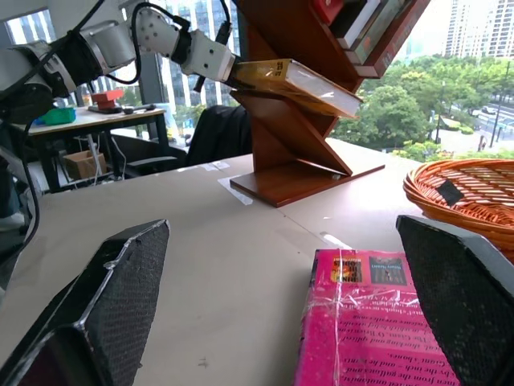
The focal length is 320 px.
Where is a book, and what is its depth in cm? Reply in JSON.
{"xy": [299, 80], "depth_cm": 43.0}
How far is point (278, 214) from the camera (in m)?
0.515
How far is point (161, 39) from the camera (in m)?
0.428
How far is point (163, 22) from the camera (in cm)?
42.2
